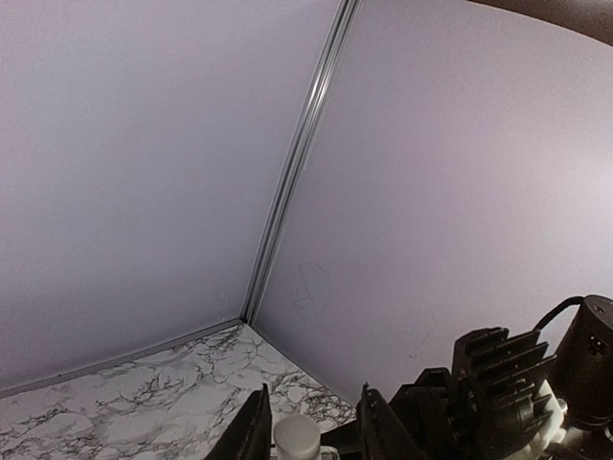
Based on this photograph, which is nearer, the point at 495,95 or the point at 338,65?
the point at 495,95

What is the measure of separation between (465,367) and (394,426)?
0.101ft

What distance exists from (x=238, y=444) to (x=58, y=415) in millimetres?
607

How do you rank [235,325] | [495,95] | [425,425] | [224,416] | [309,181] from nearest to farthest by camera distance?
[425,425]
[495,95]
[224,416]
[309,181]
[235,325]

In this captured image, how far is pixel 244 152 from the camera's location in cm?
66.3

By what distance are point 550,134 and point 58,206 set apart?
2.762ft

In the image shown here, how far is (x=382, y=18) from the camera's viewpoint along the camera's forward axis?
24.34 inches

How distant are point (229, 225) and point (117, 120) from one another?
36.0 cm

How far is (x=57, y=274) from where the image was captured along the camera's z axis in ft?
1.41

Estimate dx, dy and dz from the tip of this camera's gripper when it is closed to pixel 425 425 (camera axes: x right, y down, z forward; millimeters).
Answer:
(52, 36, 34)

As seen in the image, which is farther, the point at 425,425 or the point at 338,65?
the point at 338,65

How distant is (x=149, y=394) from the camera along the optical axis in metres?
0.53

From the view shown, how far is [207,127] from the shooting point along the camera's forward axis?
563 millimetres

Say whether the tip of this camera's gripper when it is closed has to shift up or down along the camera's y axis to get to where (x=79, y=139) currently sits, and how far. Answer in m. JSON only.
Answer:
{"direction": "up", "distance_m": 0.198}

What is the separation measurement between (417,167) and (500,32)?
341mm

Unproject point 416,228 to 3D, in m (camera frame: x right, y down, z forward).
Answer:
(0.209, -0.015, 0.633)

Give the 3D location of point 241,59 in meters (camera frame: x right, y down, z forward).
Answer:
(-0.135, -0.335, 0.544)

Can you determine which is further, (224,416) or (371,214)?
(371,214)

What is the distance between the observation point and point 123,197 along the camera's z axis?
0.49 metres

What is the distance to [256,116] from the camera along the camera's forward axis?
0.64m

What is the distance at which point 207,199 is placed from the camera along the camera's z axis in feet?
2.10

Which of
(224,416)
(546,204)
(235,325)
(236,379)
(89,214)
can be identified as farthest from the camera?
(235,325)

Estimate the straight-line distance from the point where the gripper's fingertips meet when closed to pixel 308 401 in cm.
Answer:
65.9

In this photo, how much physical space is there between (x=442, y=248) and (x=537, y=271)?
197mm

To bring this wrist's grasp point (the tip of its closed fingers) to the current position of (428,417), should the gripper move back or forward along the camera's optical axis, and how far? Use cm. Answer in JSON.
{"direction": "forward", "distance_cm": 3.9}

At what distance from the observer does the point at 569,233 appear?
45.6cm

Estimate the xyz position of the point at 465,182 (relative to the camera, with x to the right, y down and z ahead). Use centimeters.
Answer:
(29.2, -10.2, 56.5)
